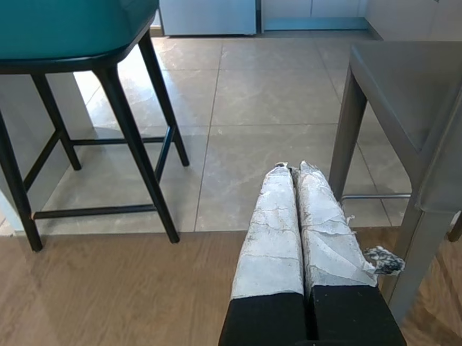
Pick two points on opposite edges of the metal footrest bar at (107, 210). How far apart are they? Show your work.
Physical span: about 32.1 cm
Endpoints: (32, 215), (155, 207)
Span in the image = sqrt((155 - 32)^2 + (215 - 207)^2) = 123 px
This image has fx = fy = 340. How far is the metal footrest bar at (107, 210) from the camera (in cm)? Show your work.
Depth = focal length * physical span / span in the image = 340 * 32.1 / 123 = 88.7 cm
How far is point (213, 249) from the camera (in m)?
0.98
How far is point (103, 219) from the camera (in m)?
1.06
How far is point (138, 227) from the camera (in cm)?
103.5
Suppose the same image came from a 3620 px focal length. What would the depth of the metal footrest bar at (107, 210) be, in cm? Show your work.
Depth = focal length * physical span / span in the image = 3620 * 32.1 / 123 = 944.7 cm
